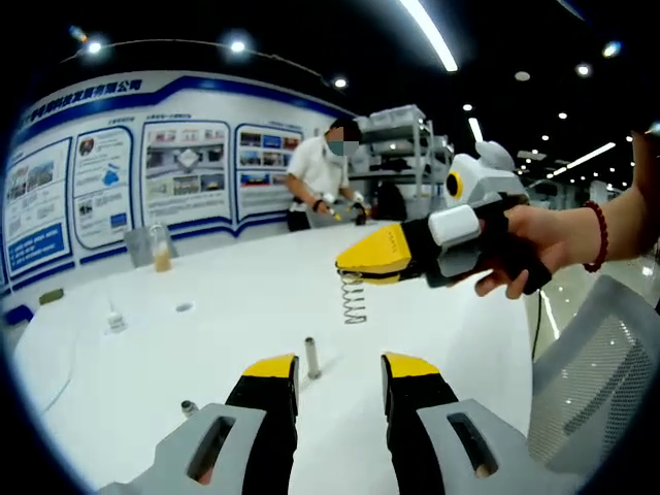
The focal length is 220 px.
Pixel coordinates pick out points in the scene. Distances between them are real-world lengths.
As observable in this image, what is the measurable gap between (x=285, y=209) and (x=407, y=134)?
71.26 inches

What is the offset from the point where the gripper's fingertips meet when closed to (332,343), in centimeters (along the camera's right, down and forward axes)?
(-0.8, 7.6, 18.9)

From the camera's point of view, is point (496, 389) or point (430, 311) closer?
point (496, 389)

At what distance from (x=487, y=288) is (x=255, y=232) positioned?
2.478 metres

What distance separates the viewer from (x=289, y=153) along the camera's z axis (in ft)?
8.251

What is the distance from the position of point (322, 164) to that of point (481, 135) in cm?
480.8

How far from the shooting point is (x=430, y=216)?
0.430 ft

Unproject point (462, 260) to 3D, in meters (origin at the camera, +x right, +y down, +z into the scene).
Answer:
(0.086, 0.005, 0.130)

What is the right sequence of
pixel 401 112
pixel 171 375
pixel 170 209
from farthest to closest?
pixel 401 112 > pixel 170 209 > pixel 171 375

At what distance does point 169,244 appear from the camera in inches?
52.15

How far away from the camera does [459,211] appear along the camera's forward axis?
12.3 centimetres

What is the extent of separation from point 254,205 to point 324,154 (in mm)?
1221

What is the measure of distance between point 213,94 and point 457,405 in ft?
8.781

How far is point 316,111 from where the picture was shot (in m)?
2.701

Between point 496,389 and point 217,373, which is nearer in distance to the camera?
point 496,389

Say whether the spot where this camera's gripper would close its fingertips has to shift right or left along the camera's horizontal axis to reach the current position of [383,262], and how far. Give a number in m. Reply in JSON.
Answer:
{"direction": "right", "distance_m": 0.026}

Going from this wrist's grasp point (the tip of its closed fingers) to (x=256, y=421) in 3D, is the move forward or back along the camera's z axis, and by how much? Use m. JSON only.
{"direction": "back", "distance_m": 0.062}

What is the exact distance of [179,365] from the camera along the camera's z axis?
224 mm

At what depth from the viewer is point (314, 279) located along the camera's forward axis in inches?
22.10

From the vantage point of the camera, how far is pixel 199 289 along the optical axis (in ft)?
1.615

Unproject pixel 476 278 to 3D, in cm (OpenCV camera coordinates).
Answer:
(38.5, 7.1, 50.3)

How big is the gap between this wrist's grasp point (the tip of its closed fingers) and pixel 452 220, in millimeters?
106

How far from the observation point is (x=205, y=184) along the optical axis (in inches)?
71.76

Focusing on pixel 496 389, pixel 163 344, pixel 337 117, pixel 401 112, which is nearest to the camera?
pixel 496 389

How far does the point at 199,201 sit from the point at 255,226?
2.392ft

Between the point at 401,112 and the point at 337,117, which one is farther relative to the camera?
the point at 337,117

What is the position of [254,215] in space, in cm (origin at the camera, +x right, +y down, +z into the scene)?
(-92.0, -42.7, 233.5)
